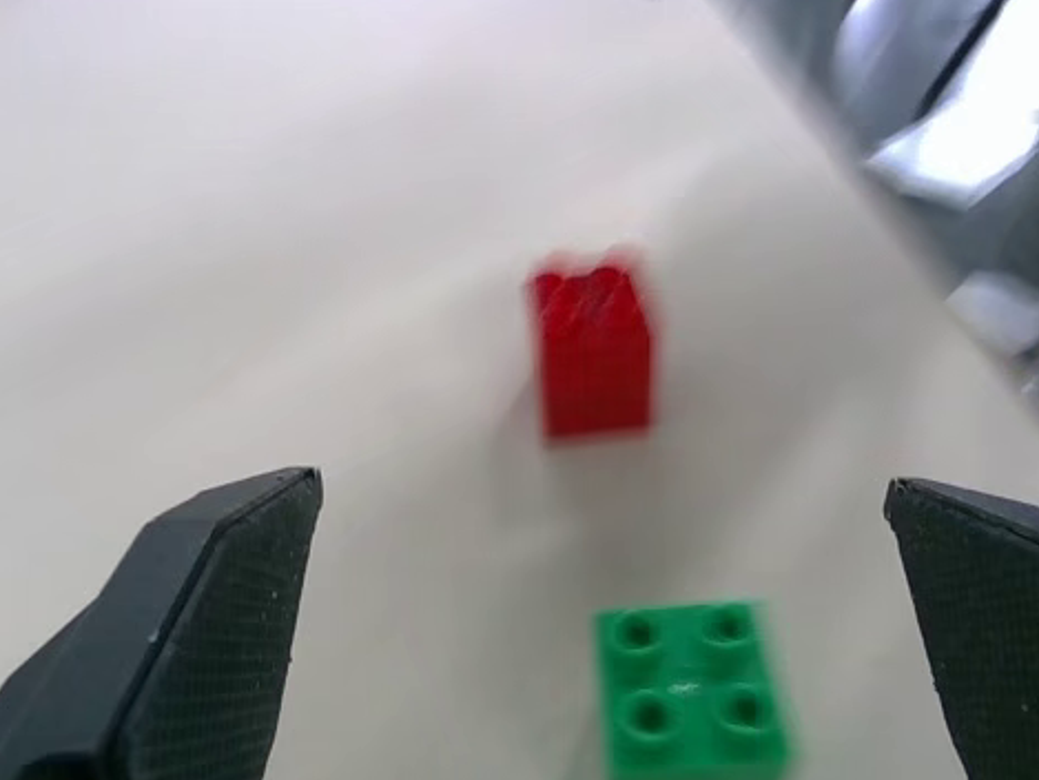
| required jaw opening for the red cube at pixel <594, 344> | 1.2 inches. |
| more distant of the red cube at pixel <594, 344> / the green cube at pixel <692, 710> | The red cube. |
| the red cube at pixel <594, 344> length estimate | 1.9 inches. |
